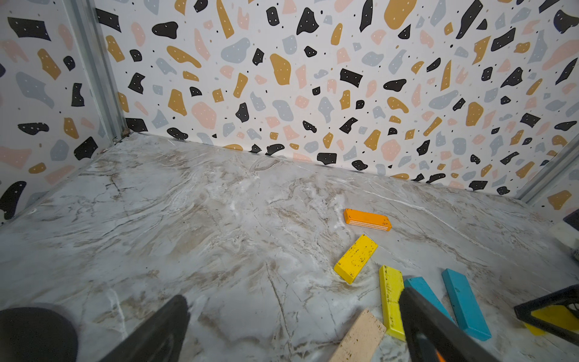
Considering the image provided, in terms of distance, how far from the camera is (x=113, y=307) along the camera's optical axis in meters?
0.213

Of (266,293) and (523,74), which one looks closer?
(266,293)

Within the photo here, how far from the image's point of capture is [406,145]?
55.2cm

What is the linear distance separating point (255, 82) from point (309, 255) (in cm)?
36.3

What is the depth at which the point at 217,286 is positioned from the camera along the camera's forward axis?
0.250 metres

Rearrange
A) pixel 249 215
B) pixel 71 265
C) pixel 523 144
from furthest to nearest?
pixel 523 144 > pixel 249 215 > pixel 71 265

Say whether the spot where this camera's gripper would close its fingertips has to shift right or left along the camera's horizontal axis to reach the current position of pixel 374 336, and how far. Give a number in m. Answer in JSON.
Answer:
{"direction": "right", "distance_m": 0.099}

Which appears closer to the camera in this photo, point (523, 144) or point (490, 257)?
point (490, 257)

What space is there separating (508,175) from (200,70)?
89.7 centimetres

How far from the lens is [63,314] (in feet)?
0.658

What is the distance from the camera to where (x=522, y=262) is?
1.306ft

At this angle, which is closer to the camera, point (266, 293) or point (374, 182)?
point (266, 293)

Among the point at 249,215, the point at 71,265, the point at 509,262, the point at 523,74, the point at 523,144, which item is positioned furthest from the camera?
the point at 523,144

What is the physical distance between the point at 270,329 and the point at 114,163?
0.390 meters

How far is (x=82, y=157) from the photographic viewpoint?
16.69 inches

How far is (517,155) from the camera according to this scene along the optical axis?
577mm

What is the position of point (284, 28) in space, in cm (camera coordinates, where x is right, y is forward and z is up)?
(-0.3, 40.3, 29.7)

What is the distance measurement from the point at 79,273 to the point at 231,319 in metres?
0.181

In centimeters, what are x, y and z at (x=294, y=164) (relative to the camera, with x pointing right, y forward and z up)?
(2.0, 50.5, 5.4)

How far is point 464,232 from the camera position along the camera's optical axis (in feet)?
1.416

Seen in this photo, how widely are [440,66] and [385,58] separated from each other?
12.7 centimetres

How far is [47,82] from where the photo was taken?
339 millimetres

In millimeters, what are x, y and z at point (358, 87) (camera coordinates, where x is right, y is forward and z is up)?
(167, 470, 217)

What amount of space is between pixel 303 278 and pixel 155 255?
0.650ft

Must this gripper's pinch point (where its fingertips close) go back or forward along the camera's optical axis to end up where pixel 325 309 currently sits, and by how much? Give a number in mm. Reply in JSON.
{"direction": "forward", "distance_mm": 160}

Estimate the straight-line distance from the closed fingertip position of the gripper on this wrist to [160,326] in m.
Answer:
0.051

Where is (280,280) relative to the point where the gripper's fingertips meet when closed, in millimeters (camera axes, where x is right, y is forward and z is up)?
(-8, 177, -65)
